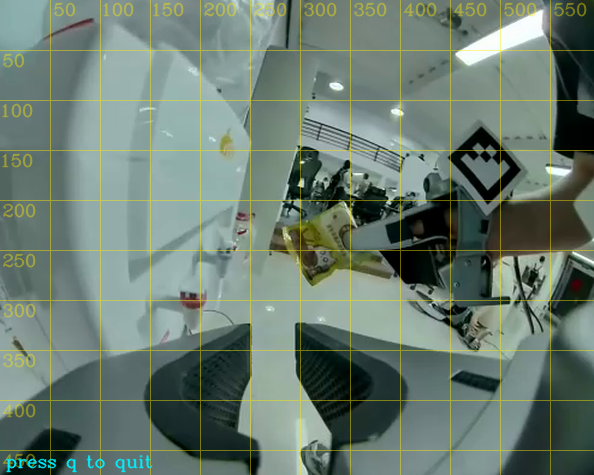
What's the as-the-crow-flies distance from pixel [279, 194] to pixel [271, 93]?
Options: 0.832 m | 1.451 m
0.832 m
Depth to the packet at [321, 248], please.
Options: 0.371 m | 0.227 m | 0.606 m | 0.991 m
0.227 m
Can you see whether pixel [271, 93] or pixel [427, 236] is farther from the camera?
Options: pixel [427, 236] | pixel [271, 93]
pixel [271, 93]
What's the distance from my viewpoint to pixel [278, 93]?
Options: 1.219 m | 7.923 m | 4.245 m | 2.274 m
1.219 m
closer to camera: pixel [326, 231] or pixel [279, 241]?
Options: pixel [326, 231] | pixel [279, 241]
pixel [326, 231]
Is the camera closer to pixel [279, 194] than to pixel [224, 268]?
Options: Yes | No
No
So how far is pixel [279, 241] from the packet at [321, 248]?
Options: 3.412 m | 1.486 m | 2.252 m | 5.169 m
2.252 m
